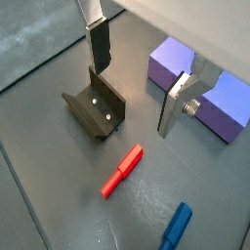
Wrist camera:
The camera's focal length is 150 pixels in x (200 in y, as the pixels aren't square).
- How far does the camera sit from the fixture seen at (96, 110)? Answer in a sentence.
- The fixture seen at (96, 110) sits 359mm from the camera.
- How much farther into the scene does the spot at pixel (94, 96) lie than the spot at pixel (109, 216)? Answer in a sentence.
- From the camera, the spot at pixel (94, 96) is more distant than the spot at pixel (109, 216) by 111mm.
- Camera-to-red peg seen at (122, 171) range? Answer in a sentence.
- The camera sees the red peg seen at (122, 171) at a depth of 283mm.
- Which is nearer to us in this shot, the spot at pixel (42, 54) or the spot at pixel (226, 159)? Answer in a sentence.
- From the camera's viewpoint, the closer of the spot at pixel (42, 54) and the spot at pixel (226, 159) is the spot at pixel (226, 159).
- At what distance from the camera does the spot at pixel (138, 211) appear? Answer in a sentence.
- Along the camera's viewing axis, the spot at pixel (138, 211) is 272mm out.
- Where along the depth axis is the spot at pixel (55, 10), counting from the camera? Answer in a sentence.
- The depth at the spot at pixel (55, 10) is 447mm.
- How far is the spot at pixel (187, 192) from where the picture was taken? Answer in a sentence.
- The spot at pixel (187, 192) appears at a camera distance of 286mm.
